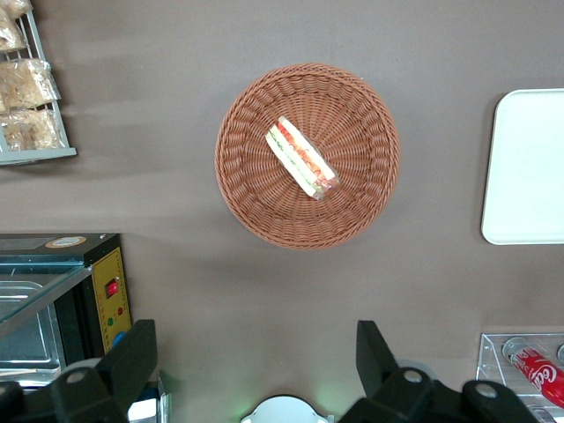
Prompt: To grasp the sandwich, what opening width is needed? I need it in centimeters. Round it.
Response: 5

Prompt: is the basket thinner than 20 centimetres across
Return a boolean.
Response: False

Prompt: For this image, determine the depth of the sandwich. I need it in centimeters. Round it.
Response: 50

Prompt: How far does the camera sit from the tray? I need it in centimeters. Round it.
Response: 59

